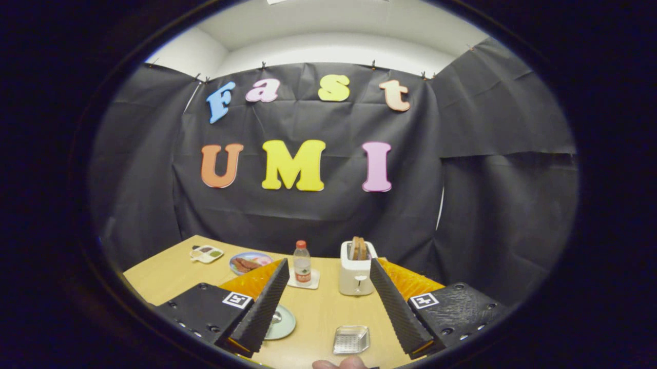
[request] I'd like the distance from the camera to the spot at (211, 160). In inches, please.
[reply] 33 inches.
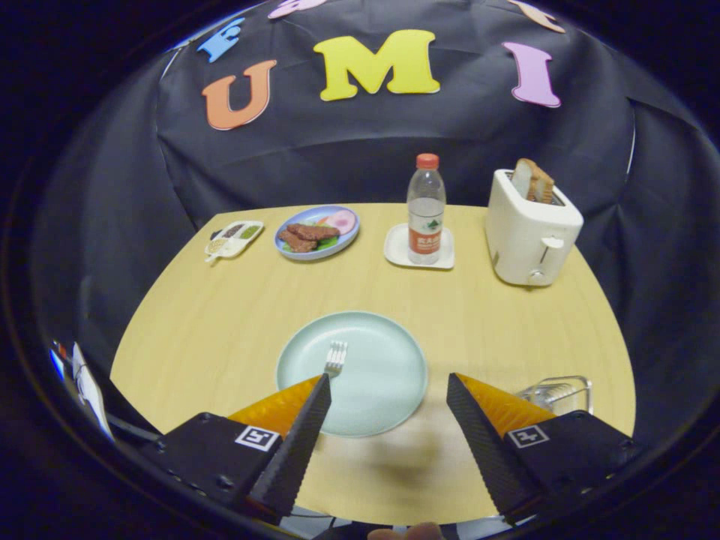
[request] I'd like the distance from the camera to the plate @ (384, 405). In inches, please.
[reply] 10 inches.
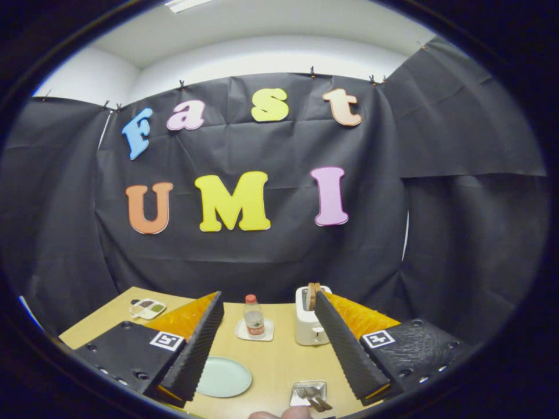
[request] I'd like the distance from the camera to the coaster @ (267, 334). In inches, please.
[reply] 20 inches.
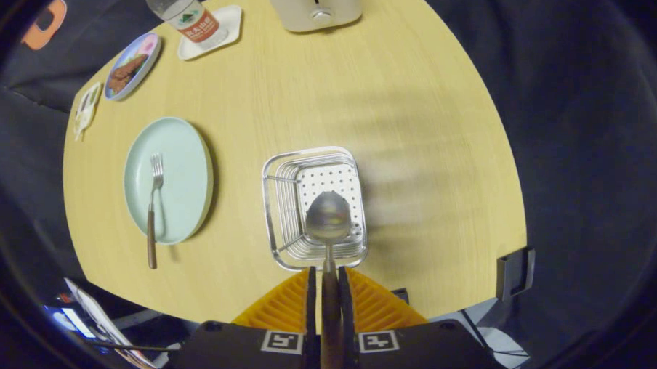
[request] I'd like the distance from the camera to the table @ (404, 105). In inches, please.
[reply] 10 inches.
